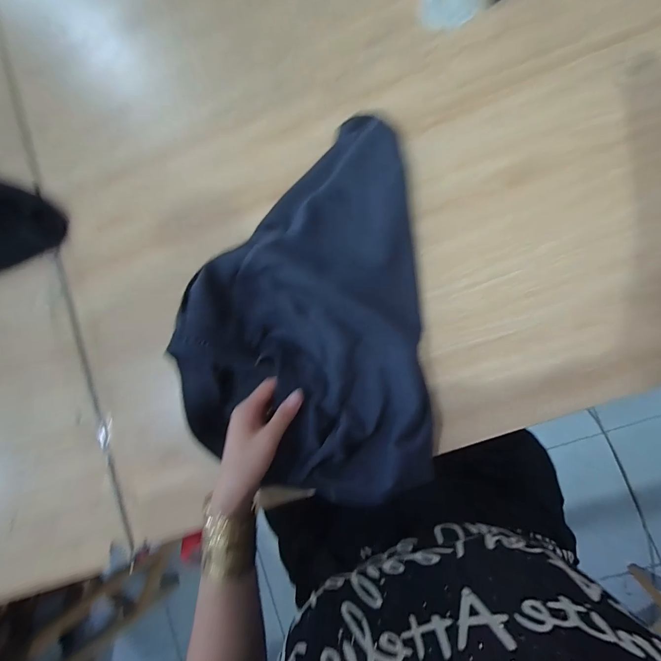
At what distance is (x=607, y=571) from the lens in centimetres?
98.6

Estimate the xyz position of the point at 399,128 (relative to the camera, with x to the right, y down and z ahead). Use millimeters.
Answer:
(80, -234, 393)

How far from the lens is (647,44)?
36.6 cm

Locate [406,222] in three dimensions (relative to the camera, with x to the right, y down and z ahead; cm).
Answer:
(8.8, -12.5, 39.1)

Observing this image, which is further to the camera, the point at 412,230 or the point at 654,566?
the point at 654,566

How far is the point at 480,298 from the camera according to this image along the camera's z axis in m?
0.38

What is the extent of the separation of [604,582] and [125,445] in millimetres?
1310

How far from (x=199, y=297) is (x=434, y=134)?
0.33 meters

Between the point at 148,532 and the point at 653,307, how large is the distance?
2.116ft

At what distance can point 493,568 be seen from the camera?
8.78 inches

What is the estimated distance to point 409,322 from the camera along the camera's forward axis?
1.218 feet

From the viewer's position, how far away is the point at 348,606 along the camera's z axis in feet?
0.76

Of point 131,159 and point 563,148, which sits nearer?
point 563,148

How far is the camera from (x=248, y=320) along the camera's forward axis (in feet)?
1.32

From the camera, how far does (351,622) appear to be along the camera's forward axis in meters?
0.22

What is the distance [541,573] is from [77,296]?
1.891 feet

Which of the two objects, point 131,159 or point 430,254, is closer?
point 430,254

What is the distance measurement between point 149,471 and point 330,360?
0.30 meters

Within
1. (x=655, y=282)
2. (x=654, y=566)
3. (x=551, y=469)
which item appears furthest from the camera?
(x=654, y=566)

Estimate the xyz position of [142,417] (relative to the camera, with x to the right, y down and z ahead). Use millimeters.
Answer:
(-269, 124, 486)

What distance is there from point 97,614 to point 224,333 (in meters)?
1.40

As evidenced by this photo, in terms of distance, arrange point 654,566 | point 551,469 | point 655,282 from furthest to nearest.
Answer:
point 654,566
point 551,469
point 655,282

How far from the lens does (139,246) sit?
1.614ft
